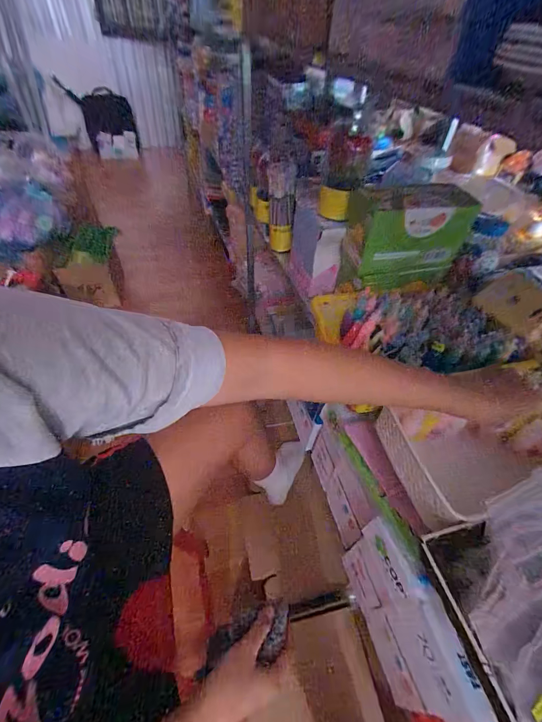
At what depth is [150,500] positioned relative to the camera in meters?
0.459

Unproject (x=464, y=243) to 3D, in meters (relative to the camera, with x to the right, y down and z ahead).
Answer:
(0.336, -0.203, 0.542)

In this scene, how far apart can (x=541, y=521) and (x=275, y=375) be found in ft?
1.007

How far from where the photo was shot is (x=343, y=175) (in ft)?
2.362

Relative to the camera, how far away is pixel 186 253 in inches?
47.64

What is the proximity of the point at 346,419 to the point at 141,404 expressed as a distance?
42.6 cm

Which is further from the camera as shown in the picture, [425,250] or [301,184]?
[301,184]

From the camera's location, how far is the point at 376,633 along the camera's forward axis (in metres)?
0.521

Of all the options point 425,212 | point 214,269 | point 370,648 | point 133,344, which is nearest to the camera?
point 133,344

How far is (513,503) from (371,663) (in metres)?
0.567

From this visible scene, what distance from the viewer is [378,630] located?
51.7cm

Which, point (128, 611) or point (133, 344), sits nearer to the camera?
point (133, 344)

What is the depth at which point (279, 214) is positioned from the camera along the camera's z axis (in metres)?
0.739

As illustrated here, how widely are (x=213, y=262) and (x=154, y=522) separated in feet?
3.246

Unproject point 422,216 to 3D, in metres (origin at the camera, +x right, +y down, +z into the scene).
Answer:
(0.235, -0.224, 0.486)

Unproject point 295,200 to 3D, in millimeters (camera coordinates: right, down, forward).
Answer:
(54, -351, 685)

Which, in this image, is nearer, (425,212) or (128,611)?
(128,611)

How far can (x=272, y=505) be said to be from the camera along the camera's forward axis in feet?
2.766

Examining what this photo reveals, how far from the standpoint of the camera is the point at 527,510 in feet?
1.043

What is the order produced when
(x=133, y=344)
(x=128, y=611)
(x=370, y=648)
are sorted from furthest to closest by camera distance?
1. (x=370, y=648)
2. (x=128, y=611)
3. (x=133, y=344)

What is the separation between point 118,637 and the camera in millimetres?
376

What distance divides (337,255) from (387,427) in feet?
1.021

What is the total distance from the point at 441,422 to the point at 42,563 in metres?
0.453
